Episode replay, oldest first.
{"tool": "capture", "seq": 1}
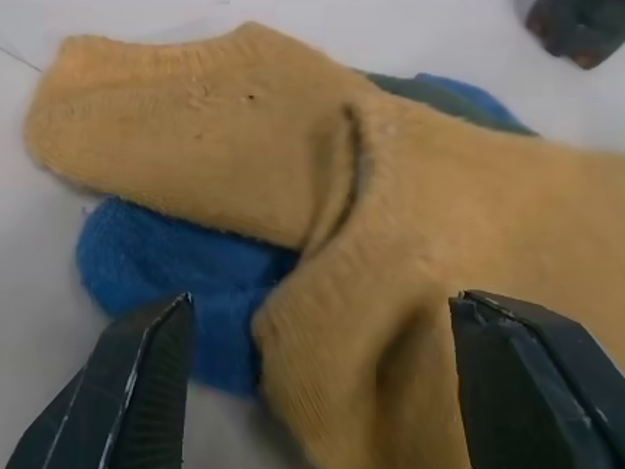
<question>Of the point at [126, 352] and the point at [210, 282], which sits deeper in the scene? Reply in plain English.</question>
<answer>Of the point at [126, 352] and the point at [210, 282], the one farther from the camera is the point at [210, 282].</answer>
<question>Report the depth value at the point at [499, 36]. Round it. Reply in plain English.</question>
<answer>From the viewpoint of this photo, the point at [499, 36] is 35 centimetres away.</answer>
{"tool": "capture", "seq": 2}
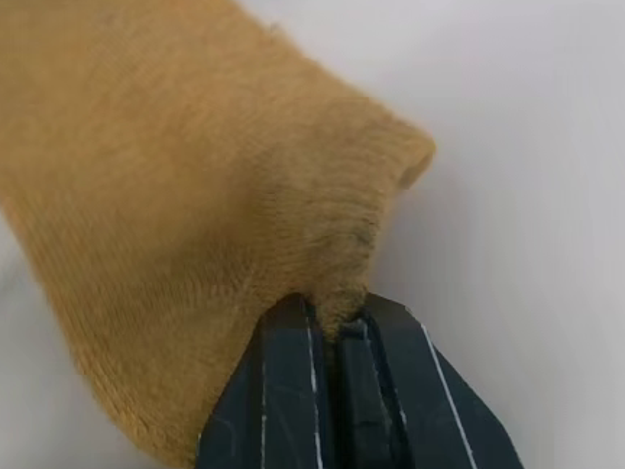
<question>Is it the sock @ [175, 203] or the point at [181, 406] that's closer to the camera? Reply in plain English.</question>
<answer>When the sock @ [175, 203] and the point at [181, 406] are compared by distance to the camera, the closer is the point at [181, 406].</answer>
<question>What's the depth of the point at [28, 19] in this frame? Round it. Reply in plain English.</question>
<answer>The point at [28, 19] is at a depth of 13 centimetres.</answer>
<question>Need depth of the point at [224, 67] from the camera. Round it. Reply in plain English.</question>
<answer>The point at [224, 67] appears at a camera distance of 12 centimetres.</answer>
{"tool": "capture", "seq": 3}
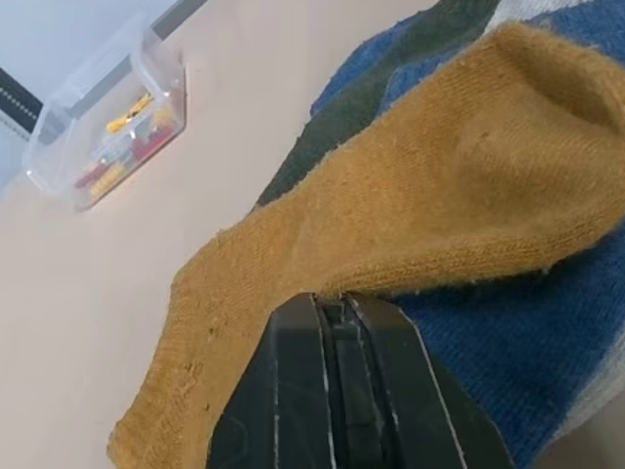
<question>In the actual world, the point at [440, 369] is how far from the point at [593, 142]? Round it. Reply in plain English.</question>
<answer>The estimated distance from the point at [593, 142] to the point at [440, 369] is 4 centimetres.</answer>
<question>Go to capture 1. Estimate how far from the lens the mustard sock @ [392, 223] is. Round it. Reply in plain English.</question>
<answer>The distance between the lens and the mustard sock @ [392, 223] is 13 centimetres.</answer>
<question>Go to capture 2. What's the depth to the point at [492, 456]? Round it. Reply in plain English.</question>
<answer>The point at [492, 456] is at a depth of 6 centimetres.</answer>
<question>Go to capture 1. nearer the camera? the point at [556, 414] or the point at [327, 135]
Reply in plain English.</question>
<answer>Checking the point at [556, 414] against the point at [327, 135], the one with less depth is the point at [556, 414].</answer>
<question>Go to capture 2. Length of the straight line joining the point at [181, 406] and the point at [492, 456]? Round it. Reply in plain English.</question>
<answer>The estimated distance from the point at [492, 456] to the point at [181, 406] is 5 centimetres.</answer>
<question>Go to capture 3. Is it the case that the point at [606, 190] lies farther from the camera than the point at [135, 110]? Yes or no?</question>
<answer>no</answer>
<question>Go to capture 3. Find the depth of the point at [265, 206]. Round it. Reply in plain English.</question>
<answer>Along the camera's viewing axis, the point at [265, 206] is 16 centimetres out.</answer>
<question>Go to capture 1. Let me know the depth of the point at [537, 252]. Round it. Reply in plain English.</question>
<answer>As far as I can tell, the point at [537, 252] is 15 centimetres from the camera.</answer>
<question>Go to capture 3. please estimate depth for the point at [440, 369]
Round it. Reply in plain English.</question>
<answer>The camera depth at the point at [440, 369] is 7 centimetres.</answer>
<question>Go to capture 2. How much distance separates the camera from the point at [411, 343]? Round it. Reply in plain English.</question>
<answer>The point at [411, 343] appears at a camera distance of 7 centimetres.</answer>
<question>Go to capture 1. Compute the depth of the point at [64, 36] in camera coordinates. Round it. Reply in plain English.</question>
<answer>The point at [64, 36] appears at a camera distance of 18 centimetres.</answer>
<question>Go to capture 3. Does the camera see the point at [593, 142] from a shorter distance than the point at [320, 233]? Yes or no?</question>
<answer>yes</answer>
